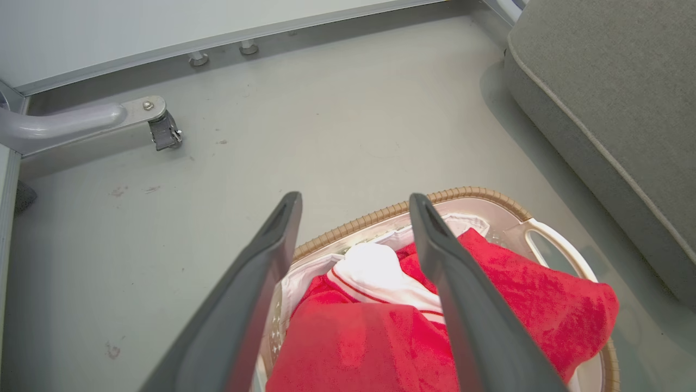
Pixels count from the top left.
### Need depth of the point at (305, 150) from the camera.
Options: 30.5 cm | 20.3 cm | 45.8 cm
45.8 cm

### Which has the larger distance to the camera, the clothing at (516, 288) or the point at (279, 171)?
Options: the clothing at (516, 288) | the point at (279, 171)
the point at (279, 171)

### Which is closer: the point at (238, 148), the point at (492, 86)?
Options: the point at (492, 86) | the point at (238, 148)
the point at (238, 148)

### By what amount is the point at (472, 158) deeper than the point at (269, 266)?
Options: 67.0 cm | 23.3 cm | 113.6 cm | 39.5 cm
39.5 cm

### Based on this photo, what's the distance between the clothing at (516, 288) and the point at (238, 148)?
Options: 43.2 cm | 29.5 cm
43.2 cm

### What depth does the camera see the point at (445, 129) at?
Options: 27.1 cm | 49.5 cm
49.5 cm

